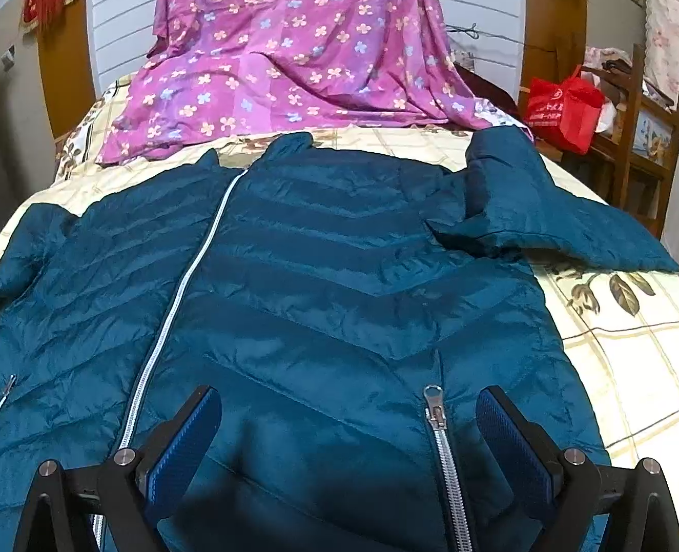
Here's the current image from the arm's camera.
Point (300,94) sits 35 inches from the camera.
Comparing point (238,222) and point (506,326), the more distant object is point (238,222).
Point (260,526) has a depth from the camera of 4 inches.
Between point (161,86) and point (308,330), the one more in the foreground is point (308,330).
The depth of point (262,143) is 25 inches.
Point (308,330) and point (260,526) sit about 5 inches from each other.
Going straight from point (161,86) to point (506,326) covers 37 inches.
